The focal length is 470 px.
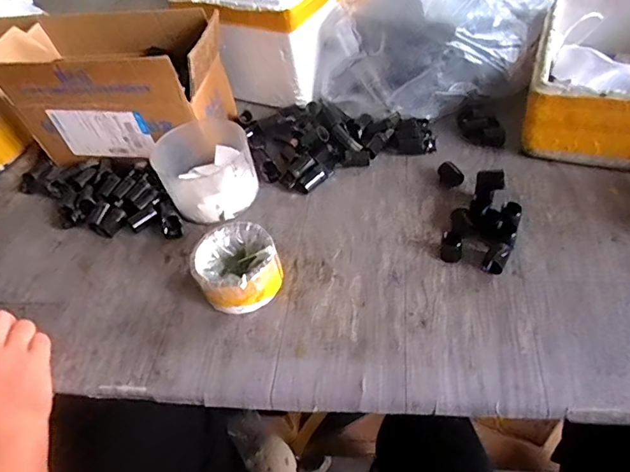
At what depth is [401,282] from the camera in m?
0.490

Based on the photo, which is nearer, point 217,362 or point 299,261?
point 217,362

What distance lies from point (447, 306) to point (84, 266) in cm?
42.3

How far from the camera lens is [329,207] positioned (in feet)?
1.914

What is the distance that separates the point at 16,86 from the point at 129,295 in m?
0.307

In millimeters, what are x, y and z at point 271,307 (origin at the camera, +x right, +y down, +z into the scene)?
(-46, 76, 498)

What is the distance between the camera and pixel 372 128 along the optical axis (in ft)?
2.089

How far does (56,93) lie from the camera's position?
60.3 cm

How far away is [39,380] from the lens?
1.541 ft

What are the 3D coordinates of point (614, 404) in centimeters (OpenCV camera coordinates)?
(25.3, 14.3, 37.3)

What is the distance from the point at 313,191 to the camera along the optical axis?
607 mm

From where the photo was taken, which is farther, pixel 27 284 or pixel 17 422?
pixel 27 284

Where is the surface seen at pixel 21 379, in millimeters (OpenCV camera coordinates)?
(-271, 133, 459)

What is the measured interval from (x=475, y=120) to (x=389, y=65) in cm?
13.9

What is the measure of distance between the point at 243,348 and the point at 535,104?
425 millimetres

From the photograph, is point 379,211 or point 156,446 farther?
point 156,446

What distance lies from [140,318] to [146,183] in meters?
0.199

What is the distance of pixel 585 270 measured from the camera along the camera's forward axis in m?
0.464

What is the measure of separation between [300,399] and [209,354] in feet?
0.345

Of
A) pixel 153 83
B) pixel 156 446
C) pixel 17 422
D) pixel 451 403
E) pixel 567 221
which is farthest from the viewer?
pixel 156 446

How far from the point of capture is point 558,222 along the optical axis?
0.508 meters

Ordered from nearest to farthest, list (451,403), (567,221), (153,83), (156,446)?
(451,403)
(567,221)
(153,83)
(156,446)

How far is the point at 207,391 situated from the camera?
0.447 metres
